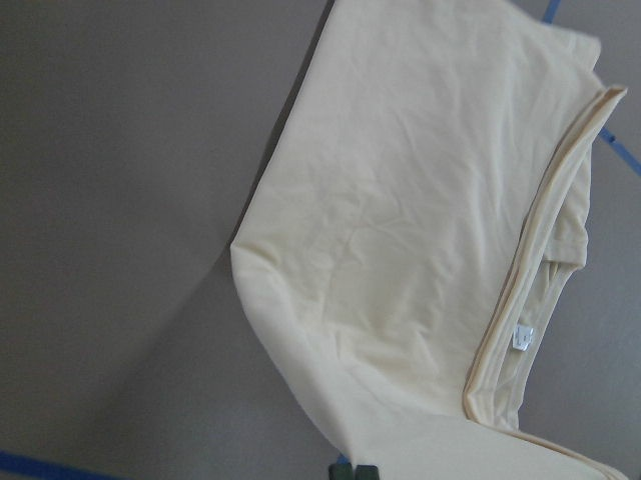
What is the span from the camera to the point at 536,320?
41.7cm

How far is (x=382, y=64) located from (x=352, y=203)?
0.100 metres

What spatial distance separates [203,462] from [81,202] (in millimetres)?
177

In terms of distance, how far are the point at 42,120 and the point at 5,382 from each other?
5.57 inches

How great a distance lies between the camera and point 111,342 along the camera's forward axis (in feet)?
0.881

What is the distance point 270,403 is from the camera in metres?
0.313

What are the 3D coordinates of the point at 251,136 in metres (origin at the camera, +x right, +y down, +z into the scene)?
(-0.043, -0.067, 0.293)

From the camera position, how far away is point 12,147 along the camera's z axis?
24.1 cm

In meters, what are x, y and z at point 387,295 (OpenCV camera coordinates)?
(0.048, 0.038, 0.337)

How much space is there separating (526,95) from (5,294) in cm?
39.1

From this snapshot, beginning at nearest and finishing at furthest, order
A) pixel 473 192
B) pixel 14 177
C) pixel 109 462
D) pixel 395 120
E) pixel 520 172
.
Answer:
pixel 14 177 → pixel 109 462 → pixel 395 120 → pixel 473 192 → pixel 520 172

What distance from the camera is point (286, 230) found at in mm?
302

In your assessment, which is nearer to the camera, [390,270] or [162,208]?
[162,208]

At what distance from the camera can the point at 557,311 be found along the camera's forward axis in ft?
1.404

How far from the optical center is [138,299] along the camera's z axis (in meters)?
0.273

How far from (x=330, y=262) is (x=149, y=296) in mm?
117

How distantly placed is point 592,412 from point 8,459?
49.2cm

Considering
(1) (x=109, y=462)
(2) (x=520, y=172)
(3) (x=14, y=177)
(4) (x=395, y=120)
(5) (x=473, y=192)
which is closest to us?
(3) (x=14, y=177)

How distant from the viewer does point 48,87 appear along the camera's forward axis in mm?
246

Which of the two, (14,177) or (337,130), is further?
(337,130)

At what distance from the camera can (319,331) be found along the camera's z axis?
31.3 centimetres

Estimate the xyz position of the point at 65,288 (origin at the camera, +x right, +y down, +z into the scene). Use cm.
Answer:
(-14.1, 2.5, 25.7)
